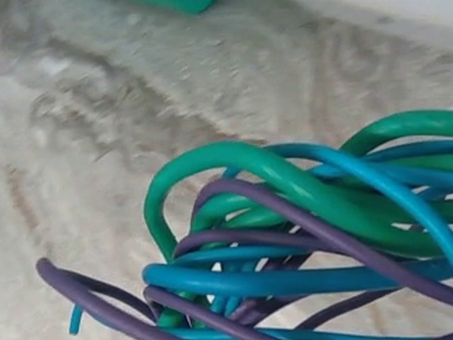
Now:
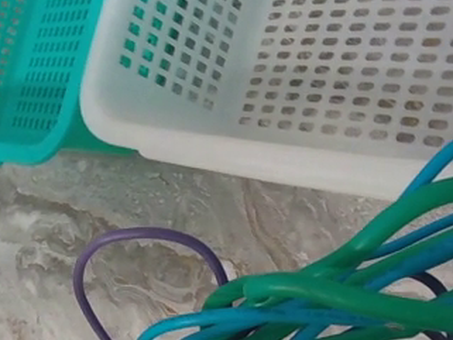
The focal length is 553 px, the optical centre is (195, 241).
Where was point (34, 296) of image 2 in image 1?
[42, 147]
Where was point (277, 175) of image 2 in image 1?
[400, 6]
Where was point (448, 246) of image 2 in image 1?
moved
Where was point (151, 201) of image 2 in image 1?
[203, 69]
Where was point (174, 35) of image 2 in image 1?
out of view
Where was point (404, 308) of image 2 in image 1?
on the gripper
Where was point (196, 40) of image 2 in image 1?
out of view
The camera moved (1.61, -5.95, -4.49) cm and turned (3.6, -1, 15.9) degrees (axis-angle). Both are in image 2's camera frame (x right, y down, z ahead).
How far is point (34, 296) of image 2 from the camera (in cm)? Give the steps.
Match in image 1: (42, 147)
Lens distortion: small
Corrected for the turn = (42, 147) rotated by (-3.6, 1, -15.9) degrees = (38, 226)
Disparity in y = 226 - 296 = -70 px
Pixels from centre = 226 - 241 = -15 px
Depth = (focal length · move down - pixels from centre · move ahead) / disparity = (553 · (-5.95) - (-15) · (-4.49)) / (-70) = (-3290.35 - 67.35) / (-70) = -3357.7 / (-70) = 48.0 cm
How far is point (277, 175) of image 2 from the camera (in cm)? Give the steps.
Match in image 1: (400, 6)
Lens distortion: small
Corrected for the turn = (400, 6) rotated by (-3.6, 1, -15.9) degrees = (339, -2)
Disparity in y = -2 - 175 = -177 px
Pixels from centre = -2 - 241 = -243 px
Depth = (focal length · move down - pixels from centre · move ahead) / disparity = (553 · (-5.95) - (-243) · (-4.49)) / (-177) = (-3290.35 - 1091.07) / (-177) = -4381.42 / (-177) = 24.8 cm
